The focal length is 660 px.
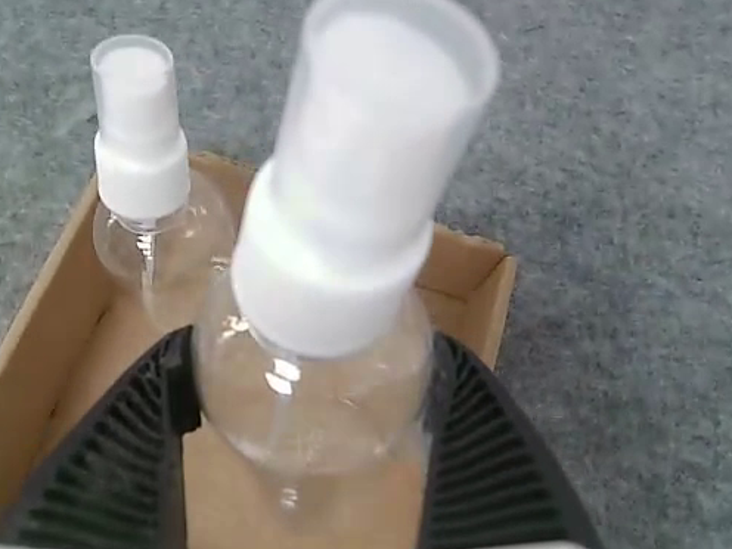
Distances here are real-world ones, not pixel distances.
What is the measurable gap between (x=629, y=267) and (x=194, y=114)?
229 millimetres

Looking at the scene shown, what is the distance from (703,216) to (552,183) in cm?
7.1

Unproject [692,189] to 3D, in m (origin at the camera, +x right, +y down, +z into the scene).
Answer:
(0.159, -0.041, 0.330)

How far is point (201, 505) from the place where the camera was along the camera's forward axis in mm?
262

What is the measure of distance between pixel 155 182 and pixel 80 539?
0.11m

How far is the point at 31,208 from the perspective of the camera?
1.011 feet

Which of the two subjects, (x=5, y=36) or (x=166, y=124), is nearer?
(x=166, y=124)

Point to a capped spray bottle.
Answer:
(334,260)

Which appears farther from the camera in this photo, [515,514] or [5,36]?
[5,36]

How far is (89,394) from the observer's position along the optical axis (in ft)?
0.93

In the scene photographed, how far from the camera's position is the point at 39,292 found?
24.9 centimetres

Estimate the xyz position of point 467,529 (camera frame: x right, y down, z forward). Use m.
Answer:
(0.013, 0.033, 0.089)

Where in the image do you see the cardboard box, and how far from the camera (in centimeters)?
(9, 393), 24.4 centimeters

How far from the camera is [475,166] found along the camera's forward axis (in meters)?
0.34

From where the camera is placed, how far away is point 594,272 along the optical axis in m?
0.32

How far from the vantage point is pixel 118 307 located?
0.30 meters

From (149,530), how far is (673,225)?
298mm

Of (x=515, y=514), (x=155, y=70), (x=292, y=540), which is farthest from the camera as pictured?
(x=292, y=540)

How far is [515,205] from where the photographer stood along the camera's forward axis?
1.069 feet
